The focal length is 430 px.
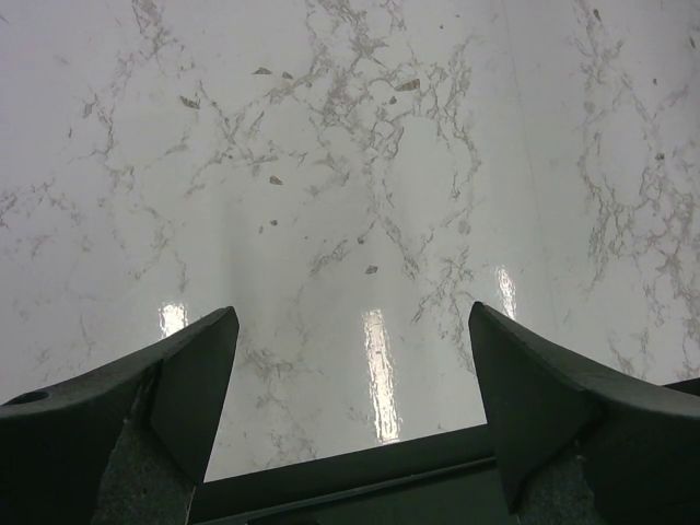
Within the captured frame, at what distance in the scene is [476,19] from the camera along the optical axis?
40.3 centimetres

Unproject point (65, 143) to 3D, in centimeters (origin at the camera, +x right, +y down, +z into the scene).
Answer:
(-20.8, -8.6, 30.2)

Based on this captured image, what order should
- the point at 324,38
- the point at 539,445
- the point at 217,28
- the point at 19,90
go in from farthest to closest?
1. the point at 324,38
2. the point at 217,28
3. the point at 19,90
4. the point at 539,445

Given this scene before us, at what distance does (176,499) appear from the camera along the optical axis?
0.10 m

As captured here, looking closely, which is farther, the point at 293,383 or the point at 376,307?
the point at 376,307

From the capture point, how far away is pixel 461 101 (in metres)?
0.39

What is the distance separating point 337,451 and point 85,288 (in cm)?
21.8

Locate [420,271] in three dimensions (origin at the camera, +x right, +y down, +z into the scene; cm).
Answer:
(5.4, 0.6, 36.0)

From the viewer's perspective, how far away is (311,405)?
1.070 feet

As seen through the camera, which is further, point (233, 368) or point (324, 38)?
point (324, 38)

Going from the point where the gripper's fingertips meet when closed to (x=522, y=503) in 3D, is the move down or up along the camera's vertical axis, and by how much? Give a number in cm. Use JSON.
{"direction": "down", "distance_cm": 4.1}

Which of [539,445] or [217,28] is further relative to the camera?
[217,28]

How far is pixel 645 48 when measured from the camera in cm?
45.4

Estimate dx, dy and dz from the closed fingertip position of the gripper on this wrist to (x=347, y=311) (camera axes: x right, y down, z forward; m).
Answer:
(-0.005, 0.019, 0.192)

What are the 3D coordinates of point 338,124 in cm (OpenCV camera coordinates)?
(-1.5, -11.6, 35.6)

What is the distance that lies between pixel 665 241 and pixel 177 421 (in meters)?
0.49

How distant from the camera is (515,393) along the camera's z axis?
0.355 ft

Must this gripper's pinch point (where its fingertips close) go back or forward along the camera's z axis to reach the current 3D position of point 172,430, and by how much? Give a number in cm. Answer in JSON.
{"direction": "back", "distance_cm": 5.2}

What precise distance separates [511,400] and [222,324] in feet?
0.28

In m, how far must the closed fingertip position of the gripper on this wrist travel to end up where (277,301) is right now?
0.19

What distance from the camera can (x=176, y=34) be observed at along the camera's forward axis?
0.33m

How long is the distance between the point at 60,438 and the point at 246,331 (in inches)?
10.34

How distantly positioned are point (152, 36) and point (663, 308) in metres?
0.52

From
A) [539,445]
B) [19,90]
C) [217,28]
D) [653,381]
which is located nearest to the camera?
[539,445]

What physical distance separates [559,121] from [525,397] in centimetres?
38.9

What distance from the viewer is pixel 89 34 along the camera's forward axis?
1.032ft

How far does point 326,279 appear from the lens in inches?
13.36
